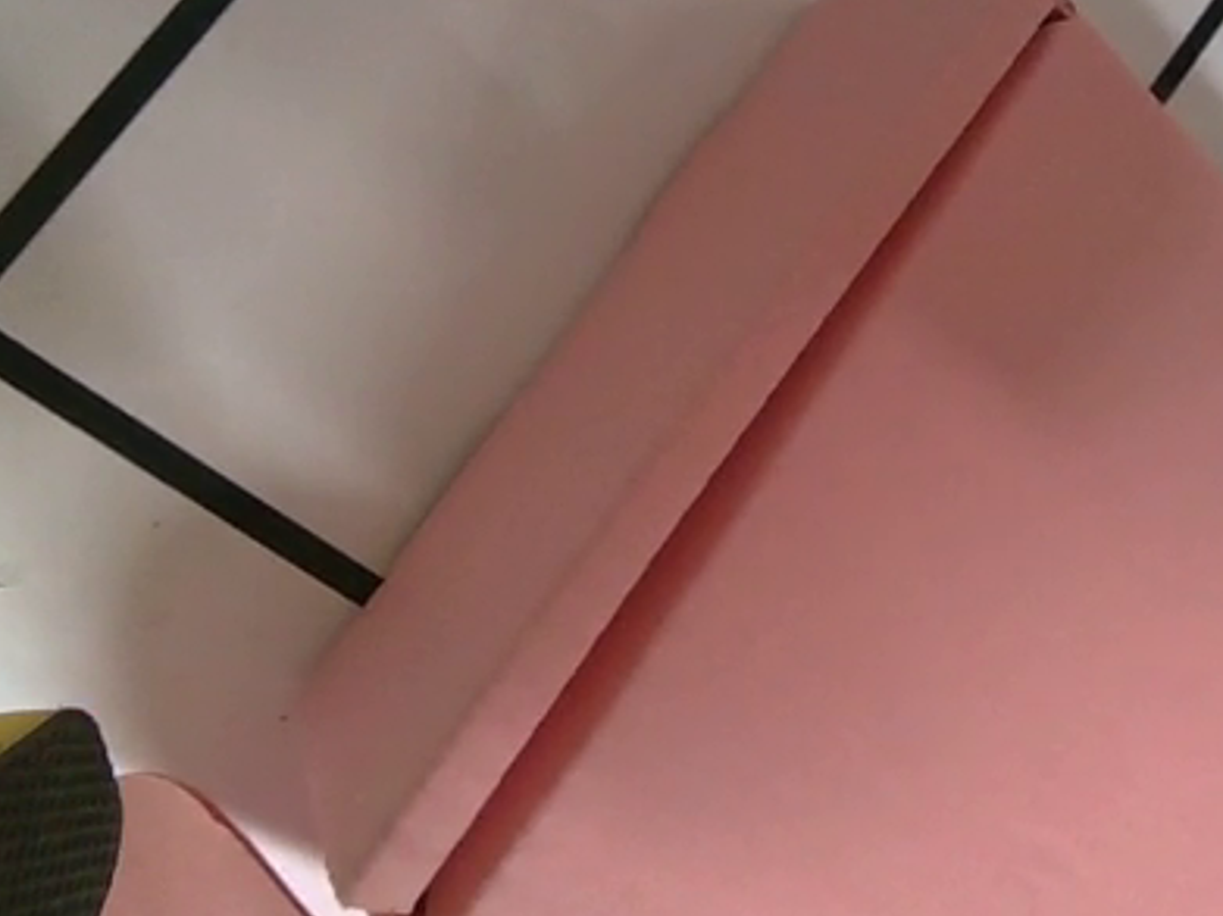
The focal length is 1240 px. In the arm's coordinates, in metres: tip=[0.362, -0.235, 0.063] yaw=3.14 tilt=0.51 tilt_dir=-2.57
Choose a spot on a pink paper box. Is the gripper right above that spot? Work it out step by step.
Pink paper box: pixel (811, 704)
Going straight down, the gripper lands at: (622, 698)
Error right in the image: about 0.017 m
Error up in the image: about -0.003 m
Image right, in the arm's axes = (cos(yaw), sin(yaw)) = (cos(3.14), sin(3.14)) = (-1.000, 0.002)
Image up, in the arm's axes = (-sin(yaw), cos(yaw)) = (-0.002, -1.000)
Move = error right * image right + error up * image up = 0.017 * (-1.000, 0.002) + (-0.003) * (-0.002, -1.000) = (-0.017, 0.003) m
New position = tip + move = (0.362, -0.235) + (-0.017, 0.003) = (0.345, -0.232) m
Distance to move = sqrt((-0.017)^2 + 0.003^2) = 0.017 m
Lined up (within 0.02 m)? 0.017 < 0.02, so yes
